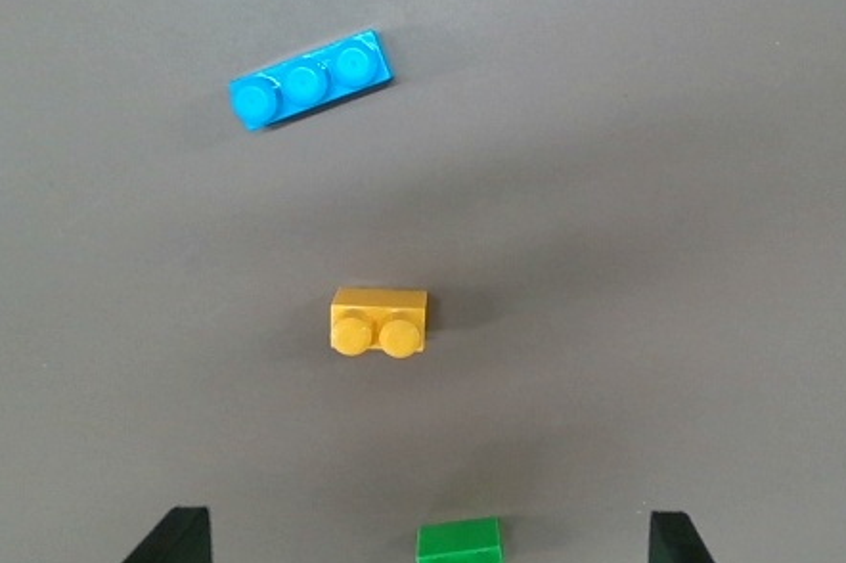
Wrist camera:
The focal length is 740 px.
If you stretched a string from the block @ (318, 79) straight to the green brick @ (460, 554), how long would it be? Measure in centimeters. 34.9
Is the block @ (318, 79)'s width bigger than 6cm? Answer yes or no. No
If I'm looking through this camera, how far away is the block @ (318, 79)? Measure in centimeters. 43.7
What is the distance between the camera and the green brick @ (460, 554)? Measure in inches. 21.3
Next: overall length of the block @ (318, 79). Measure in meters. 0.094
